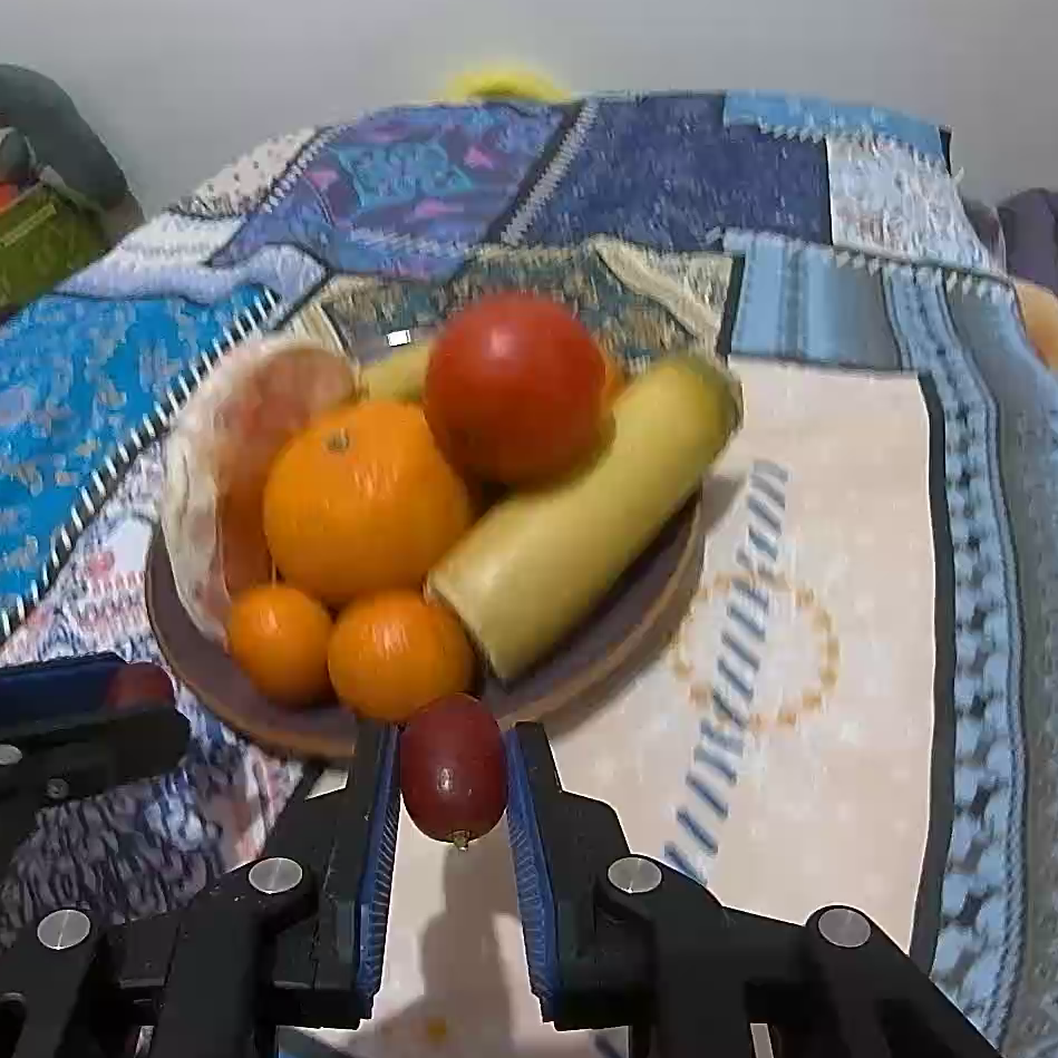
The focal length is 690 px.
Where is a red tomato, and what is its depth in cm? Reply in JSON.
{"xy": [516, 375], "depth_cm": 16.0}
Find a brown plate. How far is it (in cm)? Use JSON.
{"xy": [646, 591], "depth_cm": 18.7}
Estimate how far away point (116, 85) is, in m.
1.112
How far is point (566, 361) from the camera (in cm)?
16.1
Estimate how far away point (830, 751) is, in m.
0.162
